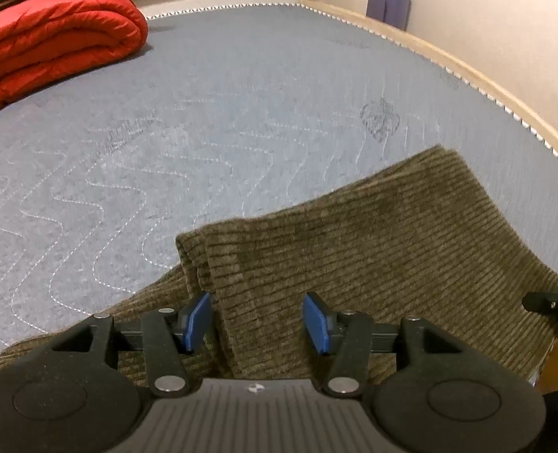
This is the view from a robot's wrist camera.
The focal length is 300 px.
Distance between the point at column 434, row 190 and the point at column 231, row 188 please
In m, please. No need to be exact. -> 0.21 m
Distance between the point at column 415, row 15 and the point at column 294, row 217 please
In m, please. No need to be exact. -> 1.45 m
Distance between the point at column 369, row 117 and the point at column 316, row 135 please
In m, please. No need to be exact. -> 0.12 m
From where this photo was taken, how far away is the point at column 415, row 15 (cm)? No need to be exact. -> 102 cm
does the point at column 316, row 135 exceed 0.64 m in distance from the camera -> no
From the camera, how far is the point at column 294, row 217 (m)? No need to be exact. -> 0.20 m
